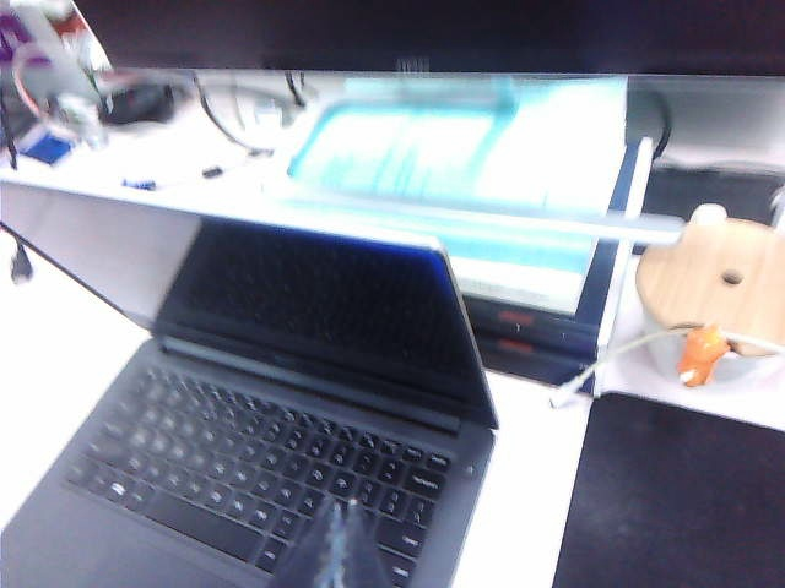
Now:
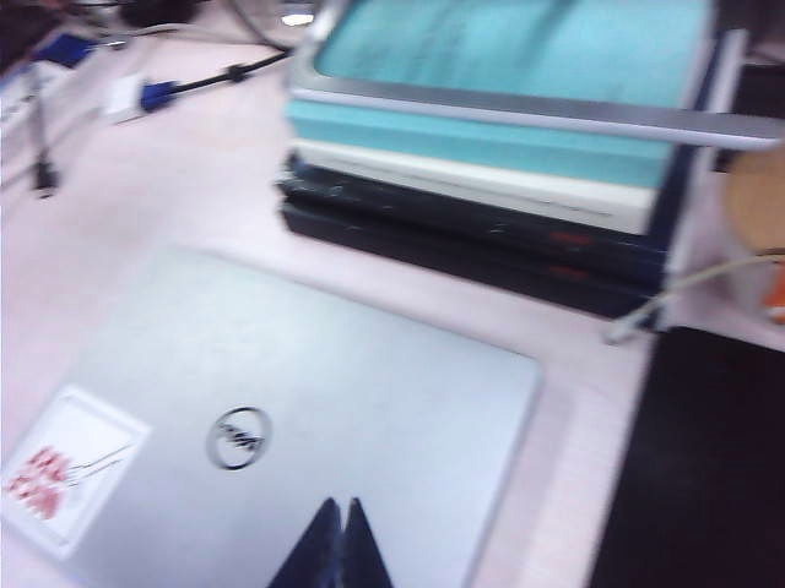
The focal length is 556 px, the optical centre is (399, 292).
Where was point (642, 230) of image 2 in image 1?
[574, 310]
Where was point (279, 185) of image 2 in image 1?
hidden
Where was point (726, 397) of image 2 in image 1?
[656, 451]
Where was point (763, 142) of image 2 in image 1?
[663, 238]
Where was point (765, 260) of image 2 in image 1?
[675, 333]
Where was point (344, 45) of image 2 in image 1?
[315, 158]
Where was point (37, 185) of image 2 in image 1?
[11, 272]
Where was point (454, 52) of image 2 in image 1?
[411, 161]
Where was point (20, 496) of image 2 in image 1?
out of view
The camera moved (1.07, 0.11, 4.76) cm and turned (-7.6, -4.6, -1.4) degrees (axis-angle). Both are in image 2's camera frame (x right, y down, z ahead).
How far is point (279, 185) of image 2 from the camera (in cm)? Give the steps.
Same point in image 1: hidden, so can't triangulate
Depth: about 43.6 cm
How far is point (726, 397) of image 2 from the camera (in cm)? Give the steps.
Same point in image 1: (656, 451)
Lens distortion: small
Corrected for the turn = (656, 451) rotated by (7.6, 4.6, 1.4) degrees = (700, 385)
Shift in x = 700 - 726 = -26 px
Pixels from centre = 700 - 399 = 301 px
Depth = (focal length * move right - pixels from centre * move ahead) / shift = (556 * 1.07 - 301 * 4.76) / (-26) = (594.92 - 1432.76) / (-26) = -837.84 / (-26) = 32.2 cm
